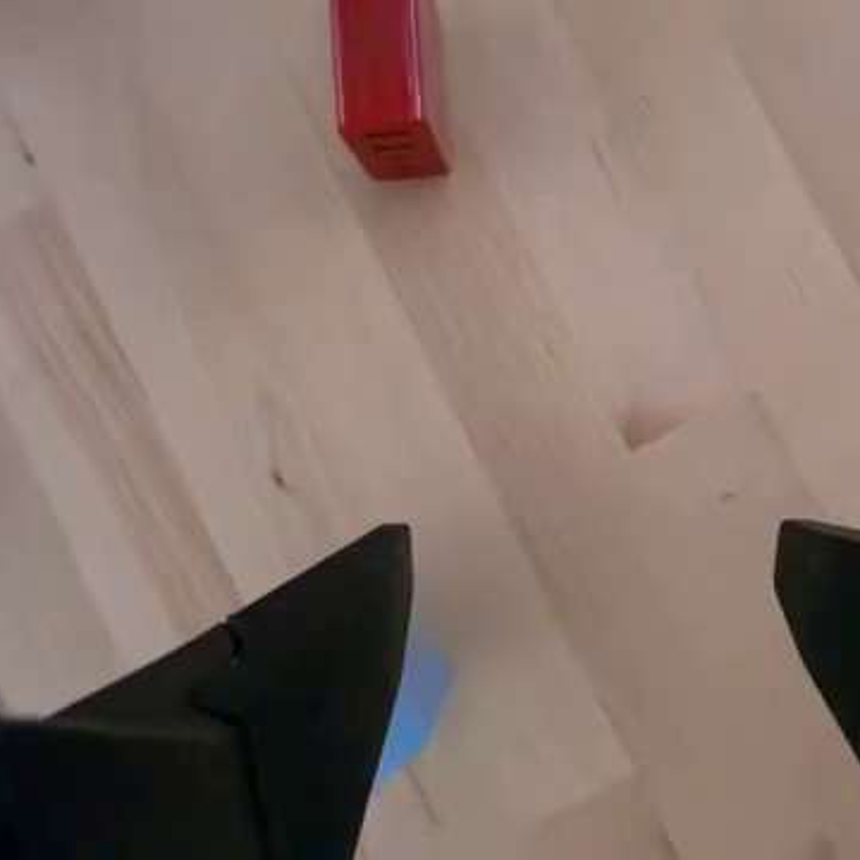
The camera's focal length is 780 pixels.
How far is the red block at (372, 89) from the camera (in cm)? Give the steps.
Physical size ≈ 2.7 cm
Edges: (335, 94), (425, 83)
Size in pixels = √((425 - 335)² + (94 - 83)²) = 91 px
Distance from the camera = focal length × physical size / size in pixels = 780 × 2.7 / 91 = 23.1 cm
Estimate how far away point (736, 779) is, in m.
0.26
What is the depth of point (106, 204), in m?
0.27
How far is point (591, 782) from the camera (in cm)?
25.9
